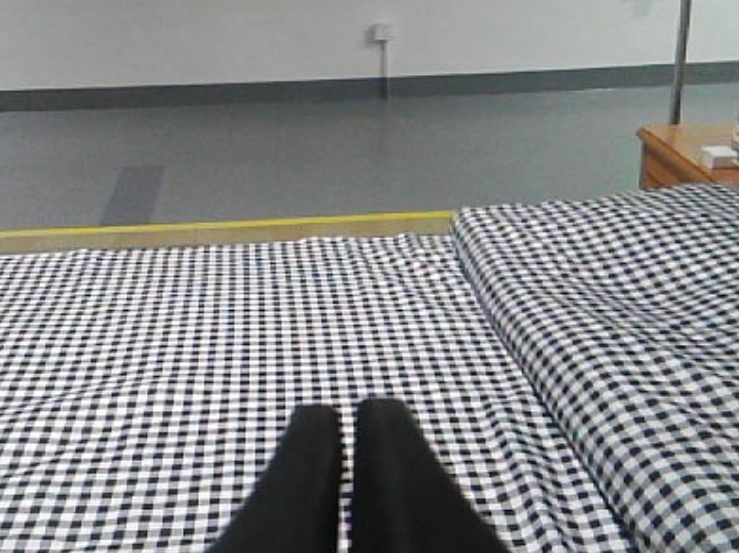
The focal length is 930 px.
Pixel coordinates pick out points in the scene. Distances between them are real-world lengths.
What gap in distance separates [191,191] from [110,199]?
292 millimetres

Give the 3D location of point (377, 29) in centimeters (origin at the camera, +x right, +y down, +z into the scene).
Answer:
(4.0, -125.4, 468.3)

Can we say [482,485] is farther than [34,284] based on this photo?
No

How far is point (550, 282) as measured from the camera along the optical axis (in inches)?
47.24

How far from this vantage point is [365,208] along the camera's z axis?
322.6 centimetres

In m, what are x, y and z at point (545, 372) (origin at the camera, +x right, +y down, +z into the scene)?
(0.192, 0.105, 1.033)

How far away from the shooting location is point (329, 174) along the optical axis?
11.887 feet

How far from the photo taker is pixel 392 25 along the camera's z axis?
4.685 m

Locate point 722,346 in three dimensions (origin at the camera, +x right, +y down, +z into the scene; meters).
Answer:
(0.371, 0.073, 1.002)

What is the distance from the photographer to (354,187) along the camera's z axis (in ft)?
11.359

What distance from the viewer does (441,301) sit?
128.2cm

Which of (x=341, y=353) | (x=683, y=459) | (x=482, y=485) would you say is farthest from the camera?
(x=341, y=353)

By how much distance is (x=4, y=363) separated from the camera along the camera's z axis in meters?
1.146

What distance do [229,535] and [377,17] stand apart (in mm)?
4768

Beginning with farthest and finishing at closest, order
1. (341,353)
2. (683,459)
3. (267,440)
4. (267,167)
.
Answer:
(267,167) → (341,353) → (267,440) → (683,459)

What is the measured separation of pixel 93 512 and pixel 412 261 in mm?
676

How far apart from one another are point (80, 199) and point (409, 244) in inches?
86.07

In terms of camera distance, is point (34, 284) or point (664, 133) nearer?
point (34, 284)

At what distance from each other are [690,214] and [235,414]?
2.354ft

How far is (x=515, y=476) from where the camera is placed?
907 mm

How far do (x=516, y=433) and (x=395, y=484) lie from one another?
0.906 m

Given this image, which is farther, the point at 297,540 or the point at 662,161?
the point at 662,161

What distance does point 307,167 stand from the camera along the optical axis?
371.1cm
